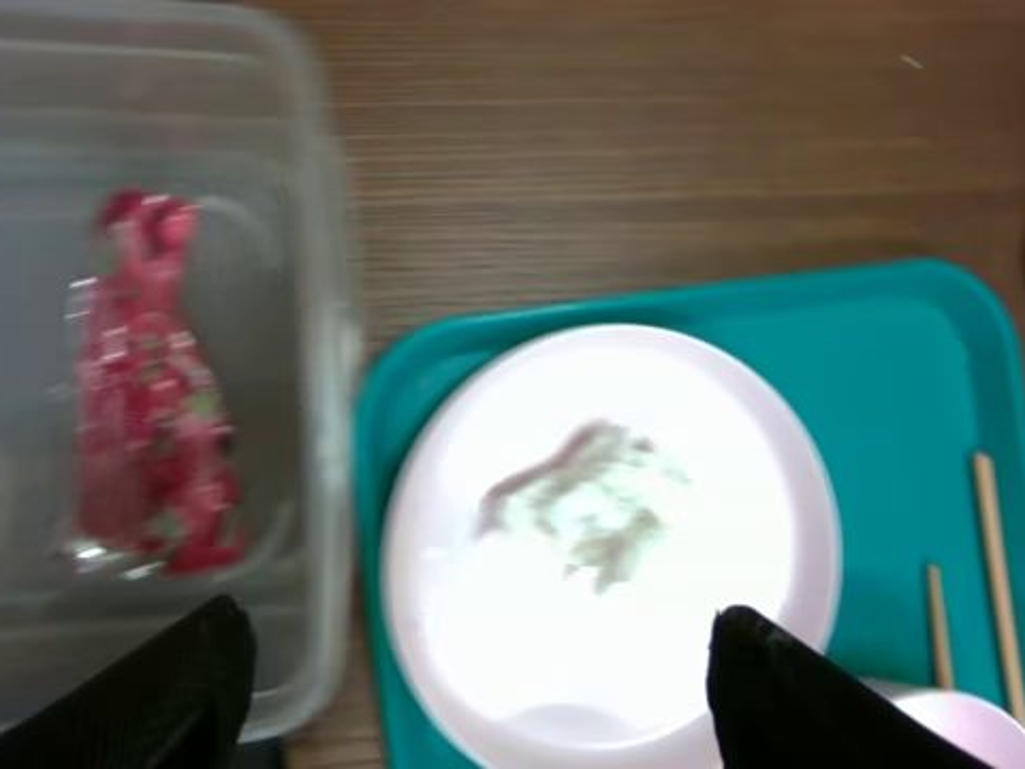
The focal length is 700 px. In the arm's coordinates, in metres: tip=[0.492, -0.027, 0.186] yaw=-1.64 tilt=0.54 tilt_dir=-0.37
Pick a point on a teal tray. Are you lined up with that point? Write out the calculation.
Teal tray: pixel (878, 342)
Where the gripper would land: (401, 503)
Gap right in the picture ≈ 0.220 m
Gap up in the picture ≈ 0.070 m
Picture right, in the arm's axes = (cos(yaw), sin(yaw)) = (cos(-1.64), sin(-1.64)) = (-0.069, -0.998)
Picture up, in the arm's axes = (-sin(yaw), cos(yaw)) = (0.998, -0.069)
Move = gap right × picture right + gap up × picture up = 0.220 × (-0.069, -0.998) + 0.070 × (0.998, -0.069) = (0.055, -0.224) m
Goal = tip + move = (0.492, -0.027) + (0.055, -0.224) = (0.547, -0.251) m
Distance to move = √(0.055² + (-0.224)²) = 0.231 m
Lined up (within 0.02 m)? 0.231 ≥ 0.02, so no
